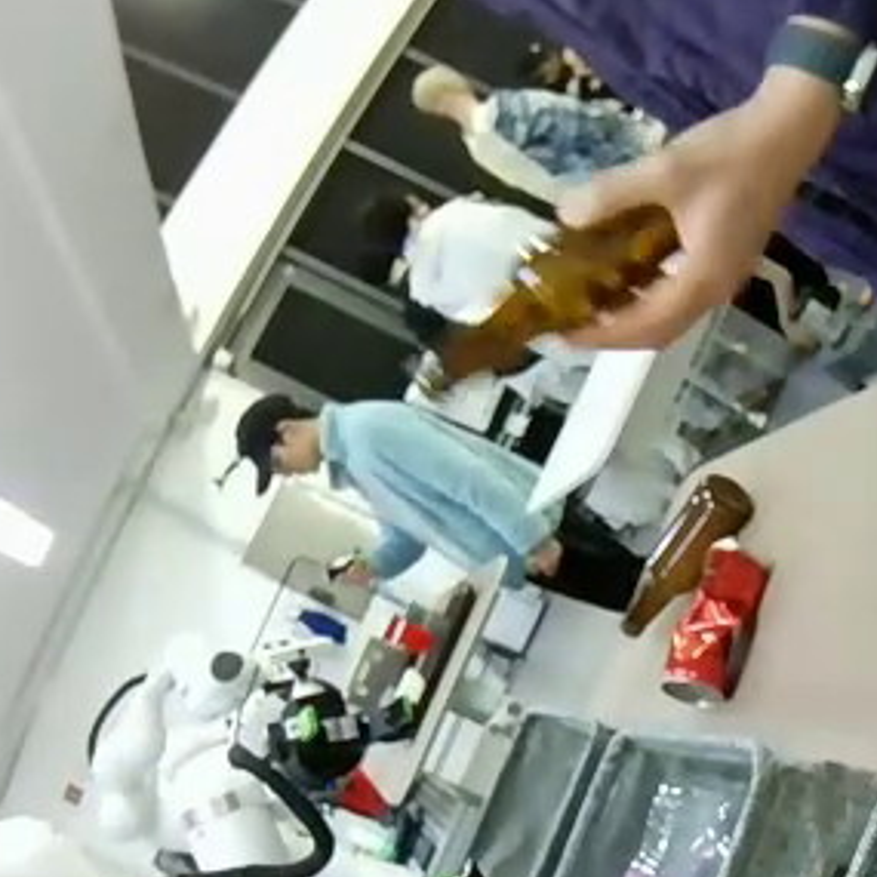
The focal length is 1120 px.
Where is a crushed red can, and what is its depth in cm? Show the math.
Pixel: (718, 626)
Opposite edges: (690, 703), (740, 552)
Span in pixels = √((740 − 690)² + (703 − 552)²) = 159 px
Physical span ≈ 12.2 cm
Distance = focal length × physical span ÷ span in pixels = 1120 × 12.2 ÷ 159 = 85.9 cm
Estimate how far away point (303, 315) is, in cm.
607.0
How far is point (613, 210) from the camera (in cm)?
49.8
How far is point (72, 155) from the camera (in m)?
3.246
